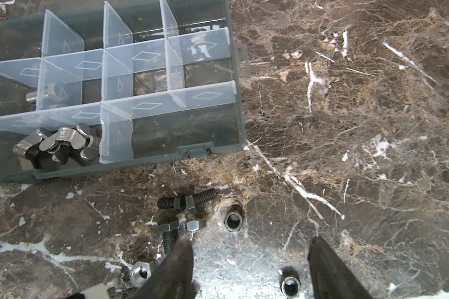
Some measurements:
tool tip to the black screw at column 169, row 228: 163 millimeters
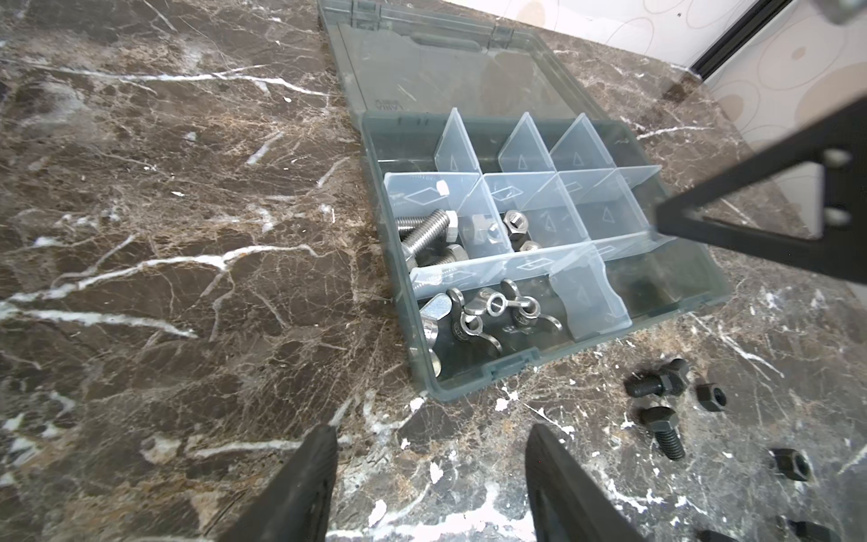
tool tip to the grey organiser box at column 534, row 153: 246 millimeters
